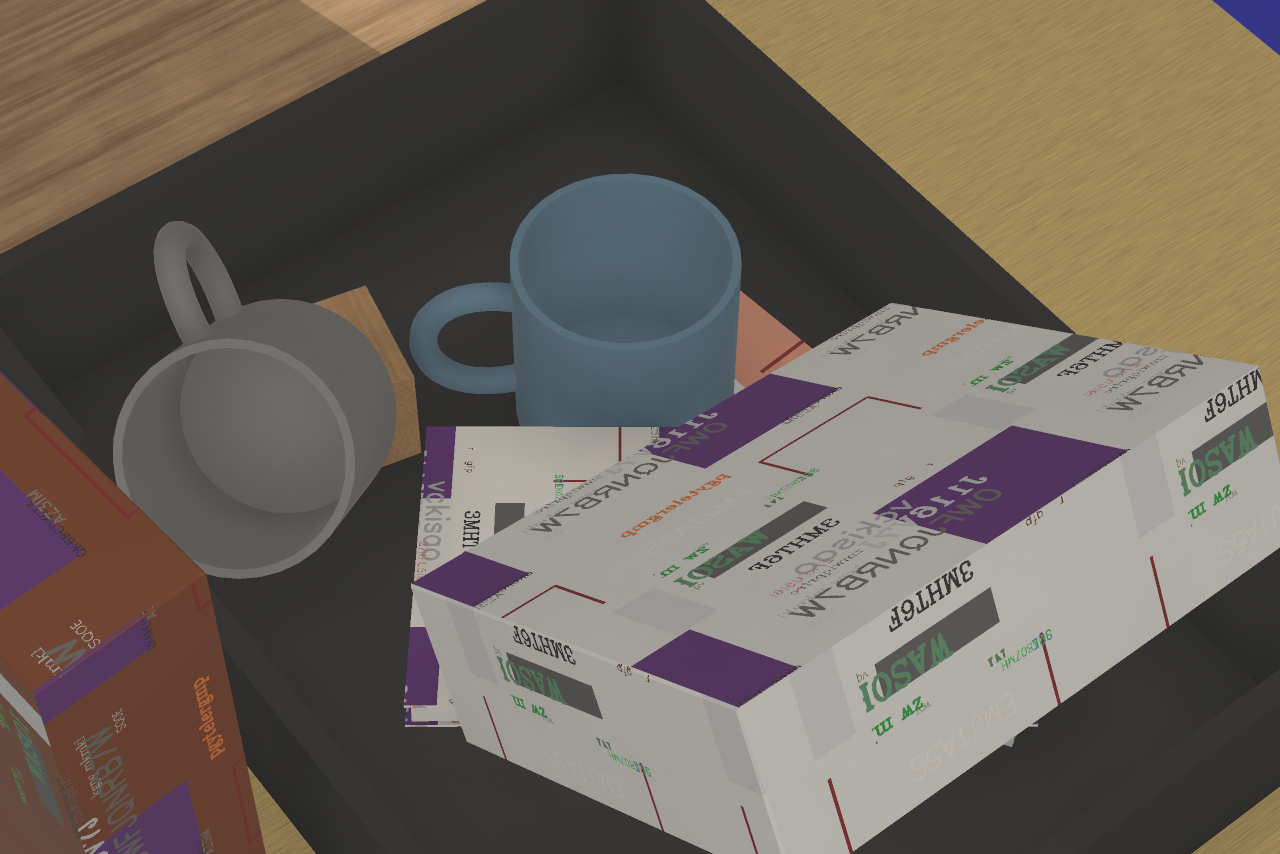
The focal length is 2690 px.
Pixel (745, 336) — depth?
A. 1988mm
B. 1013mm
B
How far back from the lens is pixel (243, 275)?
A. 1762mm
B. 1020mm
B
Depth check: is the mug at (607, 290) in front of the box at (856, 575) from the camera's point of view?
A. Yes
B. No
B
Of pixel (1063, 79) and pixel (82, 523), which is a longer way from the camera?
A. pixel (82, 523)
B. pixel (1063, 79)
B
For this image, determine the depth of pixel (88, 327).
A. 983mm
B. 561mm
A
